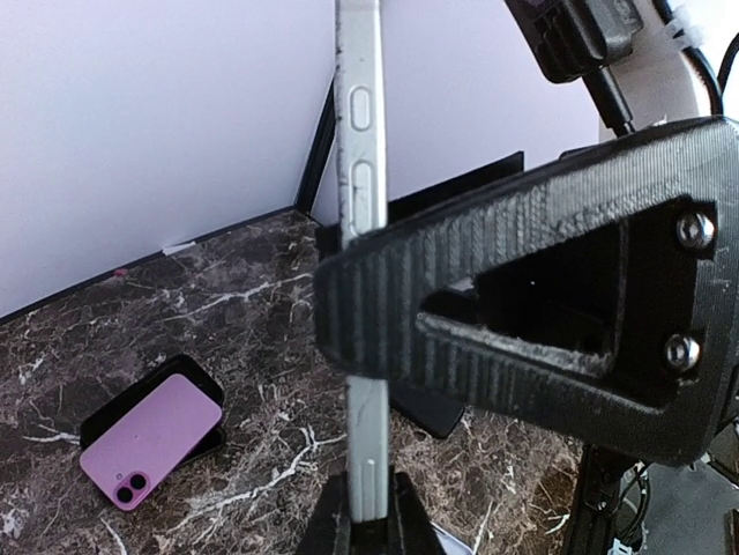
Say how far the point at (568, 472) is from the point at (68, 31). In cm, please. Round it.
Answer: It comes to 84 centimeters.
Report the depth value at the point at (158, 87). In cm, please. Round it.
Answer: Depth: 44 centimeters.
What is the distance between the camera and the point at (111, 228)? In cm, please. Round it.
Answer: 49 centimeters, roughly.
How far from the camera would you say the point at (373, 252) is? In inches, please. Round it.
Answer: Roughly 2 inches.
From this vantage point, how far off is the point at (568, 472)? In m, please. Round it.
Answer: 0.47 meters.
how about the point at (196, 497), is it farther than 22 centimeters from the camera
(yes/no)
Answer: Yes.
